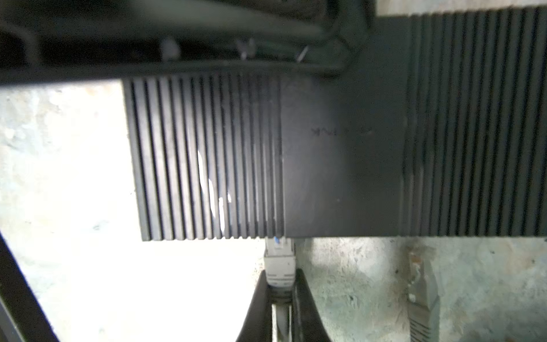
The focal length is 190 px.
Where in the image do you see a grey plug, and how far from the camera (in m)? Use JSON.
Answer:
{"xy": [279, 261], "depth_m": 0.081}

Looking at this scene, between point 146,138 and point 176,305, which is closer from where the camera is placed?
point 146,138

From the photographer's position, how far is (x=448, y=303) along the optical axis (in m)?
0.093

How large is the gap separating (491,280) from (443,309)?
26 millimetres

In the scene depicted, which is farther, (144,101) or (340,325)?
(340,325)

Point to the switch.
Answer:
[341,162]

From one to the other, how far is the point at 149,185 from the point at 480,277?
0.149 m

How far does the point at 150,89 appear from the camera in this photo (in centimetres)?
6.4

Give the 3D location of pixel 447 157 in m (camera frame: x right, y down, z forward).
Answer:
(0.057, -0.004, 0.061)

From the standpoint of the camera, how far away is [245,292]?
0.100 m

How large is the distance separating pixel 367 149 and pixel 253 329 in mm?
65

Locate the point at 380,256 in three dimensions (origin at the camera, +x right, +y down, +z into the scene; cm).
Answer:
(5.2, 3.9, 9.2)

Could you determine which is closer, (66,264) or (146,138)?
(146,138)

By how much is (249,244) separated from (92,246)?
3.20 inches

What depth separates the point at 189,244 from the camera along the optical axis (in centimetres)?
9.9

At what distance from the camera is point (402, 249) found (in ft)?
0.298

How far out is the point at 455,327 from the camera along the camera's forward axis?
94mm

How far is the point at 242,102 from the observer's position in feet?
0.202

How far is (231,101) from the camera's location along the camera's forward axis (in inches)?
2.43
